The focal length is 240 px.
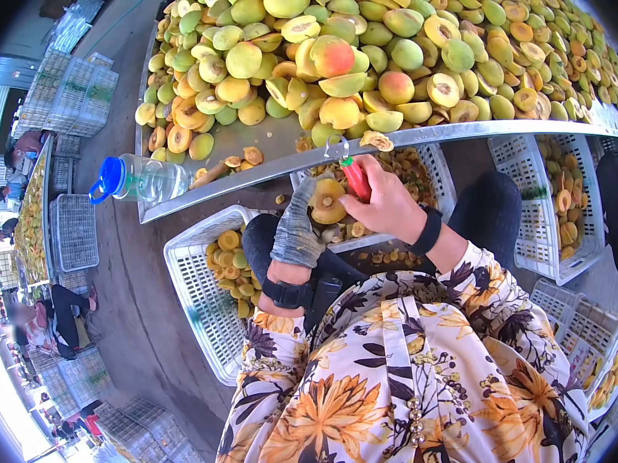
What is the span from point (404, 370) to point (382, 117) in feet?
1.087

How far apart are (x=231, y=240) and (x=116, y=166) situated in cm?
54.3

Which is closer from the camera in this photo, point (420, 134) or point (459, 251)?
point (459, 251)

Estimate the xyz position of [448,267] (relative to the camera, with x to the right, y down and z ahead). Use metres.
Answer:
(0.170, 0.043, 0.253)

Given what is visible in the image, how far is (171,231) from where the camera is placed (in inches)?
39.54

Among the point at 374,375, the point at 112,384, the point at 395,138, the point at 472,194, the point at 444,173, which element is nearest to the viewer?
the point at 374,375

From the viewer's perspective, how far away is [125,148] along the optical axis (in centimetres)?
110.5

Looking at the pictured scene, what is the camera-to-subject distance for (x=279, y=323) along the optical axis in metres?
0.305

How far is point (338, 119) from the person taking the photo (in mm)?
339

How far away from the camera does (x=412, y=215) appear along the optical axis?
257mm

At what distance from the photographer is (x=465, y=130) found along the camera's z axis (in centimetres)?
30.8

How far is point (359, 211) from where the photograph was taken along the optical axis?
28.4 centimetres

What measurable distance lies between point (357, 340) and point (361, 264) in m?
0.548

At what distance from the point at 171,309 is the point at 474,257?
1278 millimetres

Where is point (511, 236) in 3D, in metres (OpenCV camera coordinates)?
(0.374, 0.004, 0.321)

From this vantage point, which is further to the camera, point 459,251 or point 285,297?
point 285,297

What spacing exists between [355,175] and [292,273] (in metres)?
0.149

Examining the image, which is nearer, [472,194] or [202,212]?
[472,194]

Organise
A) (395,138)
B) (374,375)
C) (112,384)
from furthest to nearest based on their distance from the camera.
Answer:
(112,384) > (395,138) > (374,375)

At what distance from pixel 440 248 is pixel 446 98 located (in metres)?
0.254

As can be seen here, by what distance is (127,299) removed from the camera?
1.137 metres

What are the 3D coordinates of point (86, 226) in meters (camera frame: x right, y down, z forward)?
(-1.538, -0.052, 1.098)

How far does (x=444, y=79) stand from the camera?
285 millimetres
